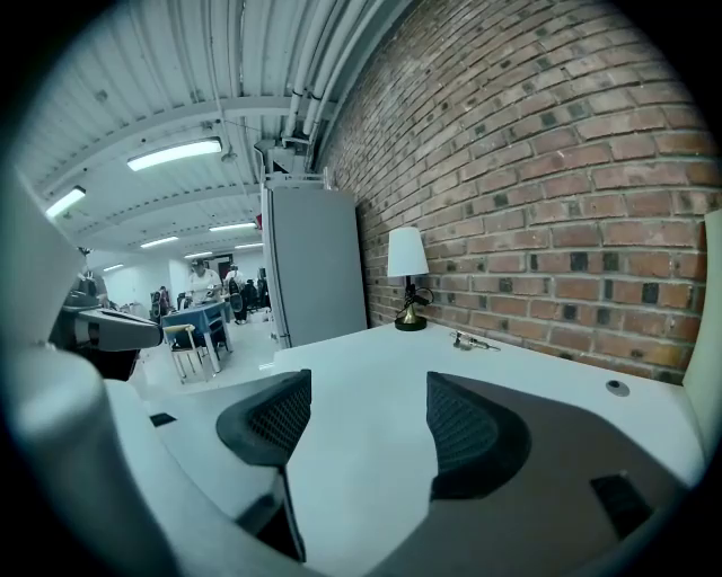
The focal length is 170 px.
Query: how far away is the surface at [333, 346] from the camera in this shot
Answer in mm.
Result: 565mm
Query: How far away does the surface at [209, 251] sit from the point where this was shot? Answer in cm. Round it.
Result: 337cm
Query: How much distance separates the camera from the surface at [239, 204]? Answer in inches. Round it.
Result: 124in
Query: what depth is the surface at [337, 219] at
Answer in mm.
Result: 970mm
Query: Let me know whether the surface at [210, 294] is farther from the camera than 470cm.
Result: no
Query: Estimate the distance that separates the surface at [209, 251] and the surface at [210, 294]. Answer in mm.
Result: 2333mm
